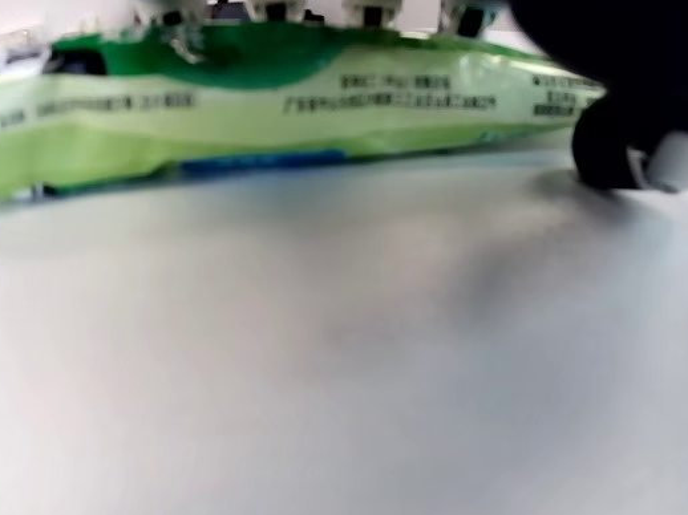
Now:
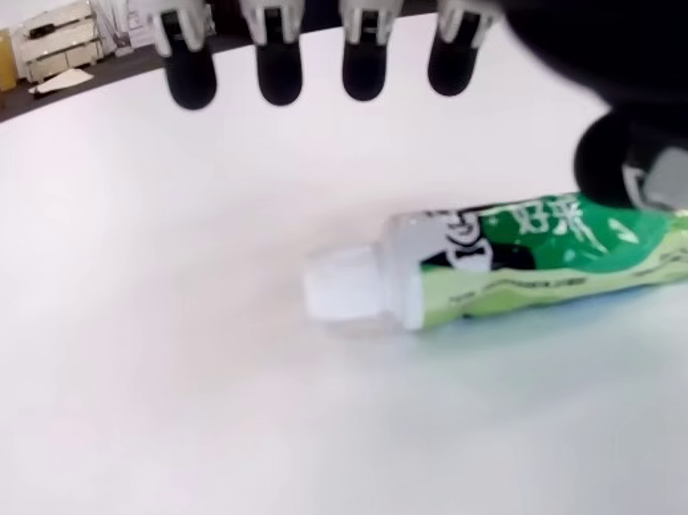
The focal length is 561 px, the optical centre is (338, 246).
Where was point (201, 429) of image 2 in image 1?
out of view
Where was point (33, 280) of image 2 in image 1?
out of view
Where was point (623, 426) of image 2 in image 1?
[304, 348]
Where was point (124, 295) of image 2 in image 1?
out of view
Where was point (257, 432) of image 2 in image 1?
out of view
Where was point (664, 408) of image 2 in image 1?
[399, 330]
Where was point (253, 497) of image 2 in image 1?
out of view
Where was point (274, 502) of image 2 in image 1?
out of view
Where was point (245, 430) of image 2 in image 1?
out of view
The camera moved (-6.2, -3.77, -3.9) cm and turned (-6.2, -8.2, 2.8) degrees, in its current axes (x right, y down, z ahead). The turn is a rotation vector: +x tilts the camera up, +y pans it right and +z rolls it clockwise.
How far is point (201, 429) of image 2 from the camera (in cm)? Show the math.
In image 1: out of view, so can't triangulate
Depth by eye ≈ 13.5 cm
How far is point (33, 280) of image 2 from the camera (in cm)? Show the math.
In image 1: out of view, so can't triangulate
Depth by eye ≈ 20.6 cm
